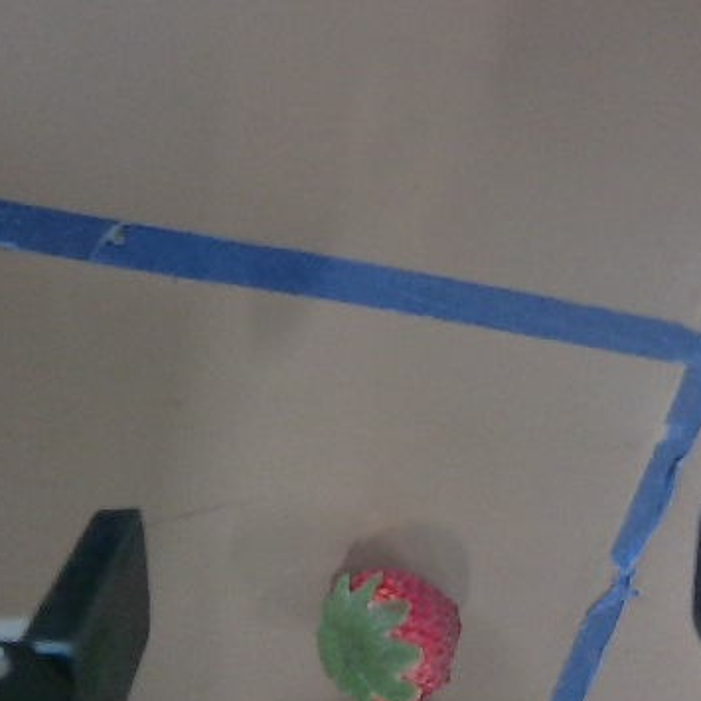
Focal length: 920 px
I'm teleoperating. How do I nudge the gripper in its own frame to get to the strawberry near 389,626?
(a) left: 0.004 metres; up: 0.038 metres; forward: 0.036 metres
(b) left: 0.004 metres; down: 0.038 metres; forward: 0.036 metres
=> (b) left: 0.004 metres; down: 0.038 metres; forward: 0.036 metres
